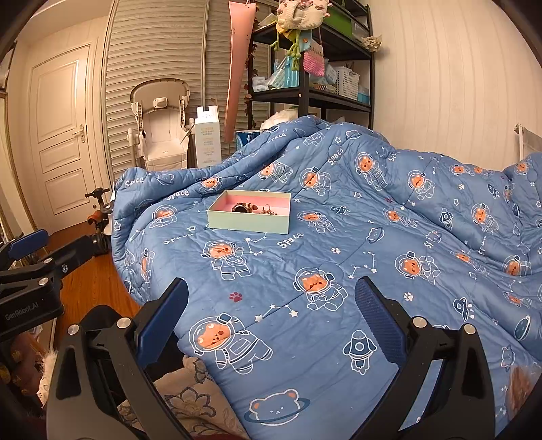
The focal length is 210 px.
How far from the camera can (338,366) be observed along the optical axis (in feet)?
0.66

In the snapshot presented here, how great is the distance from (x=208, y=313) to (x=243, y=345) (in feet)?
0.25

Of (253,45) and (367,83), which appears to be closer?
(253,45)

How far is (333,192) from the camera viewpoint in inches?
25.55

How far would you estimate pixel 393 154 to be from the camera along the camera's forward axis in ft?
2.07

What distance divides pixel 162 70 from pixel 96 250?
1.52 m

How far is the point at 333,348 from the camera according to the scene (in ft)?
0.75

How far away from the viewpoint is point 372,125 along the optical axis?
1.36 m

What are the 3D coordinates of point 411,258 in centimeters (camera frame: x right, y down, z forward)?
(31.7, 9.1, 38.5)

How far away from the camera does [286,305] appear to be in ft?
1.00

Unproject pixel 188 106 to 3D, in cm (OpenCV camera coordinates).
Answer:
(-70.0, -95.6, 148.9)

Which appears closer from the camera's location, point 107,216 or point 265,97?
point 265,97

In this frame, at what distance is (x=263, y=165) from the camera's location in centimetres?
74.2

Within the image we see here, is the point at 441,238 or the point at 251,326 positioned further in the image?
the point at 441,238

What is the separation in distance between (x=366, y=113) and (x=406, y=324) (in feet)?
5.54

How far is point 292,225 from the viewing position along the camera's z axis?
0.53 meters

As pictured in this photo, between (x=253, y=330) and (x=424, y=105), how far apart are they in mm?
1563
